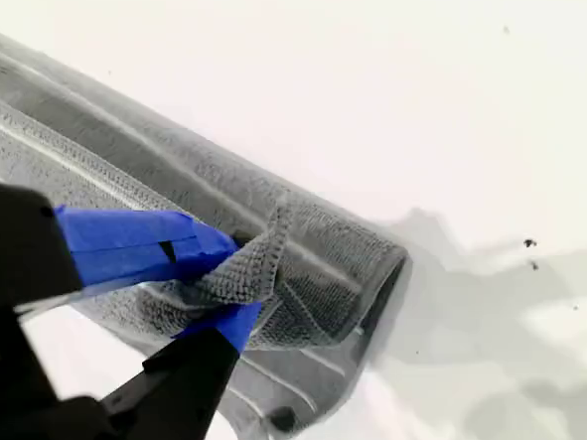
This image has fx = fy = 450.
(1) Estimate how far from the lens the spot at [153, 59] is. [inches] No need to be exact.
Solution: 8 in from the camera.
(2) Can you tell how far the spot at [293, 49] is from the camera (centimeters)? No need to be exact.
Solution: 18 cm or so.
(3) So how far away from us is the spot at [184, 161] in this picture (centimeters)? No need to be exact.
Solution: It's about 20 cm away.
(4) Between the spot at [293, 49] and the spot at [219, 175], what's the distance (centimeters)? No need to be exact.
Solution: Best guess: 6 cm.
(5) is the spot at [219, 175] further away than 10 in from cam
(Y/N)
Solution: N
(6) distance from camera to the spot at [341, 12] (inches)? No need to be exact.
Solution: It's about 7 in away.
